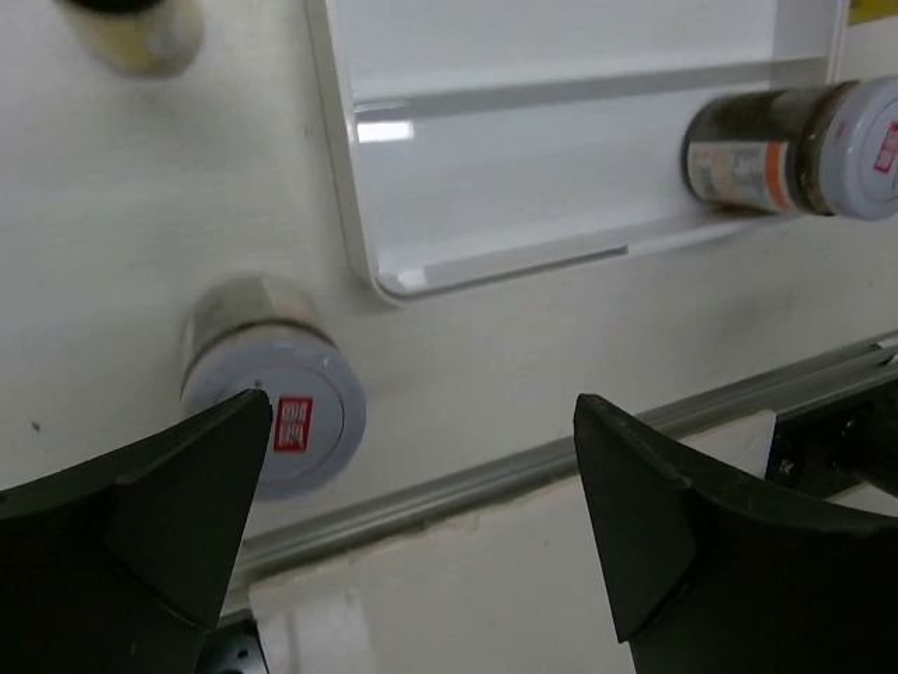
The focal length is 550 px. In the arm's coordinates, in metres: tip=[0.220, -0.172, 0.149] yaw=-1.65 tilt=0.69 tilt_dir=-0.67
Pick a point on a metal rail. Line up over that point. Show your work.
Metal rail: at (561, 450)
Spot straight below the gripper: (314, 294)
Offset right in the image ≈ 0.154 m
Offset up in the image ≈ -0.122 m
Image right, in the arm's axes = (cos(yaw), sin(yaw)) = (cos(-1.65), sin(-1.65)) = (-0.079, -0.997)
Image up, in the arm's axes = (-sin(yaw), cos(yaw)) = (0.997, -0.079)
Move = offset right × image right + offset up × image up = 0.154 × (-0.079, -0.997) + (-0.122) × (0.997, -0.079) = (-0.134, -0.144) m
Target = tip + move = (0.220, -0.172) + (-0.134, -0.144) = (0.086, -0.316) m
Distance to move = √((-0.134)² + (-0.144)²) = 0.197 m
Already lined up (within 0.02 m)? 0.197 ≥ 0.02, so no
